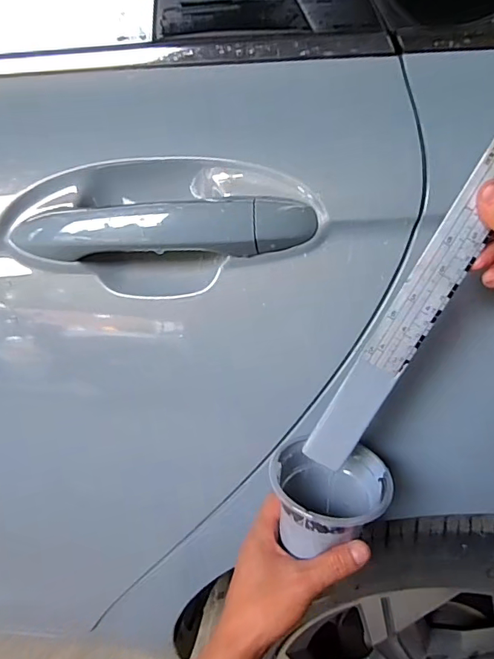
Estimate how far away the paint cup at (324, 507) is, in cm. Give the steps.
Edges: (270, 485), (393, 485)
Physical size ~ 9.9 cm
Size in the image = 393 - 270 = 123 px
Focal length ~ 480 px
Depth = focal length * physical size / size in the image = 480 * 9.9 / 123 = 38.6 cm
